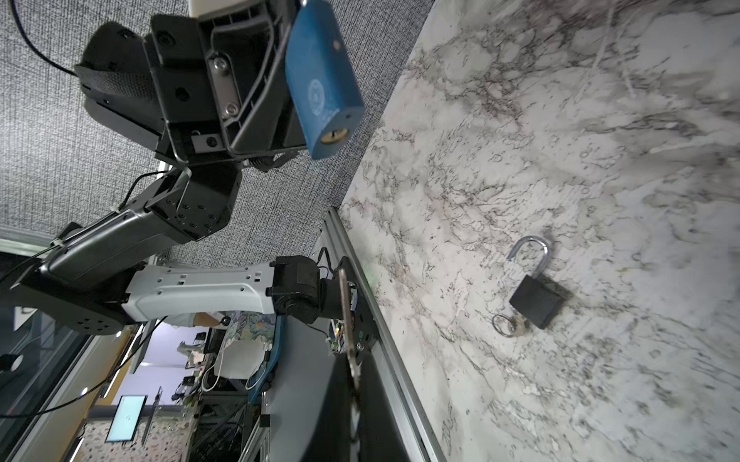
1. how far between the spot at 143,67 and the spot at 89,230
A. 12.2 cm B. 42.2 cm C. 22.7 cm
C
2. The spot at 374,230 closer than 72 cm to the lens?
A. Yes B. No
A
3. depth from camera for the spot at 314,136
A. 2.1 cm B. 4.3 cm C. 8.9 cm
C
